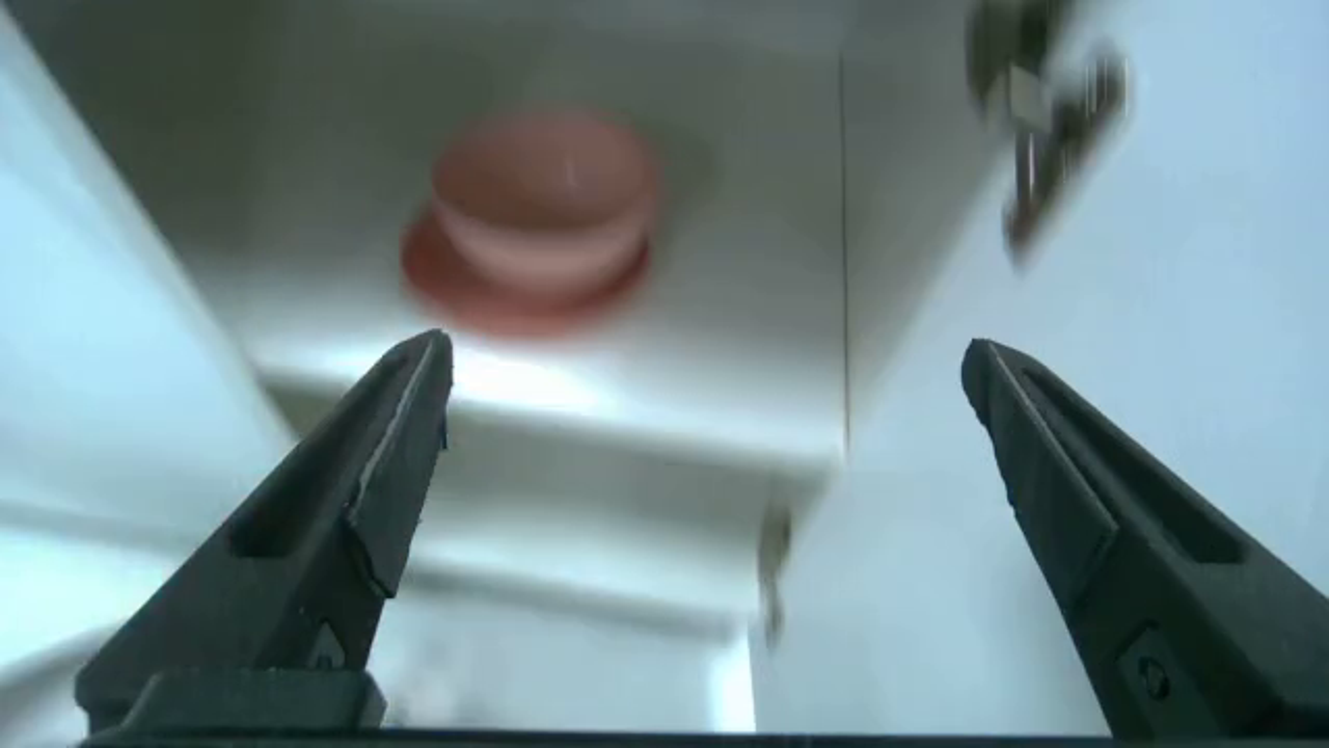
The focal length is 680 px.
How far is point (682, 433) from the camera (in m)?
0.411
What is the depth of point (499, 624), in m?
0.719
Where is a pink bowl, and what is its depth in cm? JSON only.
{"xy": [547, 175], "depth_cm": 48.6}
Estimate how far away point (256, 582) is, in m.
0.071
